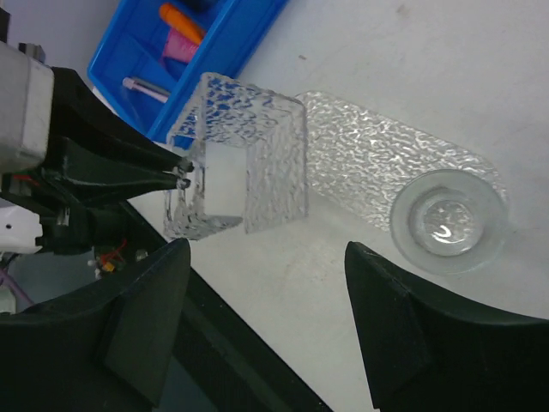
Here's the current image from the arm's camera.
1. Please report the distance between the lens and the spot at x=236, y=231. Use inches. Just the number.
19.2
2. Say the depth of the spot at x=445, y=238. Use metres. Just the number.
0.356
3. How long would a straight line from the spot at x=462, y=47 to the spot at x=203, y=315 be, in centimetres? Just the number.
47.9
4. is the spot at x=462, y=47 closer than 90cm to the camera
Yes
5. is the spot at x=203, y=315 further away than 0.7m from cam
No
